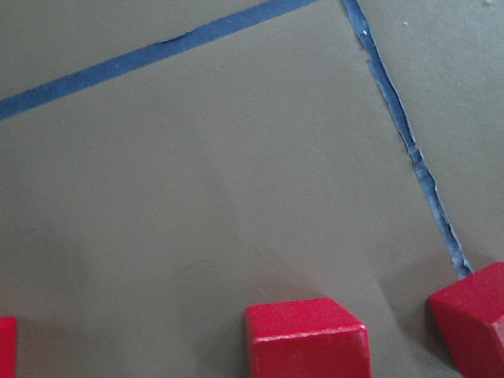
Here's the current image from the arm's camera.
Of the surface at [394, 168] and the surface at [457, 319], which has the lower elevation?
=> the surface at [394, 168]
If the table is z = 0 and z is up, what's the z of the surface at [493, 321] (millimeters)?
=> about 50 mm
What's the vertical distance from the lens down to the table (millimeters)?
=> about 201 mm
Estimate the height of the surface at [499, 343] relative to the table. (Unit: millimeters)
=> about 50 mm
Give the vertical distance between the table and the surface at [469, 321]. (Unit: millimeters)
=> about 35 mm
